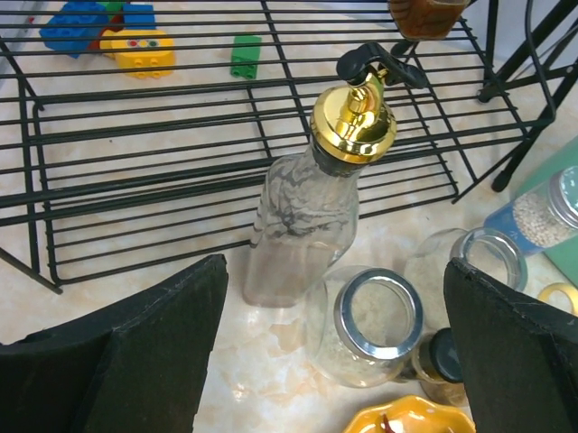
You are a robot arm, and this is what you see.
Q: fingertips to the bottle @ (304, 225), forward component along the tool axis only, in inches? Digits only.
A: 1.8
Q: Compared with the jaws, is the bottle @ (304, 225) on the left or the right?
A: left
